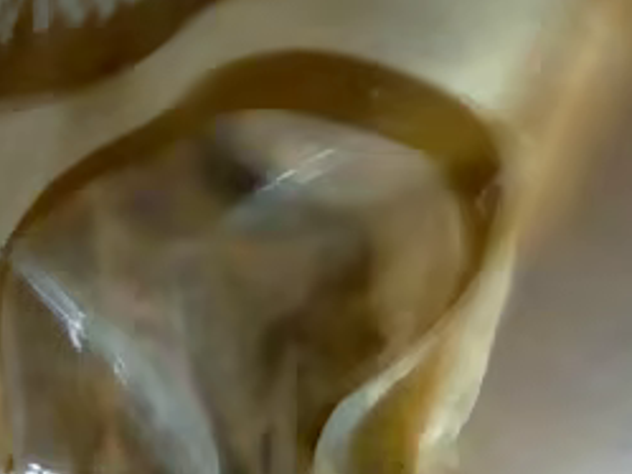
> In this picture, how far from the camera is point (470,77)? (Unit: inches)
7.9 in.
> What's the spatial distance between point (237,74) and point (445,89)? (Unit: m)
0.050 m.
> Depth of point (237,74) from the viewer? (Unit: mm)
199 mm.
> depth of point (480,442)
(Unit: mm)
234 mm.
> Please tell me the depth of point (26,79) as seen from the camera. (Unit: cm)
20.2 cm.
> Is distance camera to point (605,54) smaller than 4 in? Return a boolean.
False
